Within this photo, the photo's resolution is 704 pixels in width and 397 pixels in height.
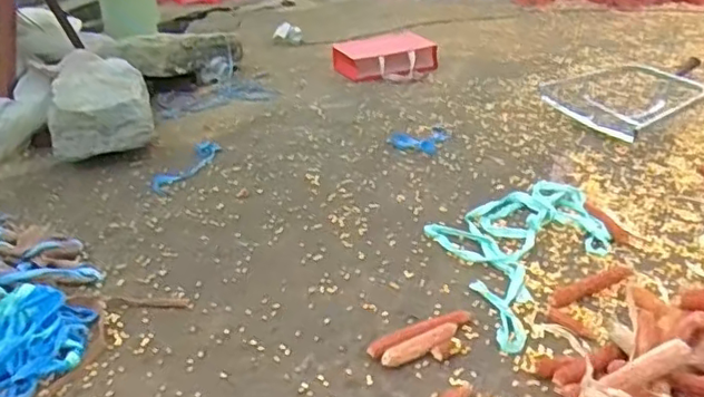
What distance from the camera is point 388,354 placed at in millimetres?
1191

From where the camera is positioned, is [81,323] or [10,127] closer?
[81,323]

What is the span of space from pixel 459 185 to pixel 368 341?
73.6 centimetres

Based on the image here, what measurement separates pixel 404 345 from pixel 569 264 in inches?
18.41

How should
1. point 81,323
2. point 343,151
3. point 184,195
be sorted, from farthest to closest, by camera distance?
1. point 343,151
2. point 184,195
3. point 81,323

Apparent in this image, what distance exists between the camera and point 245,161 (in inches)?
85.66

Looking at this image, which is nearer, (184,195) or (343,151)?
(184,195)

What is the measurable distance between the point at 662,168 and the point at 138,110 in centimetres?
160.9

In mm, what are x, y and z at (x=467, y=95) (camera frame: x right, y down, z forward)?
(461, -412, 2697)

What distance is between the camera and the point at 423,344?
3.981 ft

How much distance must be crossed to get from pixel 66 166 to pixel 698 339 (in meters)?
1.928

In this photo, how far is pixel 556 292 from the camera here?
1364 millimetres

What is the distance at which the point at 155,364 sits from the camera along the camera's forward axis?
4.155 feet

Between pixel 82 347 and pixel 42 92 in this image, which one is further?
pixel 42 92

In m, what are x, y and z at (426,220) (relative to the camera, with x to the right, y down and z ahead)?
(0.186, 0.054, 1.691)

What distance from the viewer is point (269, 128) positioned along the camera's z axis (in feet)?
8.170

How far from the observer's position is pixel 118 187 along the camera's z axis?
2.114m

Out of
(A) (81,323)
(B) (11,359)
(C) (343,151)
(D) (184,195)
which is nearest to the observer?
(B) (11,359)

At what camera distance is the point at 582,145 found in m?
2.079

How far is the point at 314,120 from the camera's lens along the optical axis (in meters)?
2.543

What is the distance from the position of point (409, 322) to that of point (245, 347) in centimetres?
31.5

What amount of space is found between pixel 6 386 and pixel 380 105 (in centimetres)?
176.2

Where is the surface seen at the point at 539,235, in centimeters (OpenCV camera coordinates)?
(44.1, 8.8, 158.4)
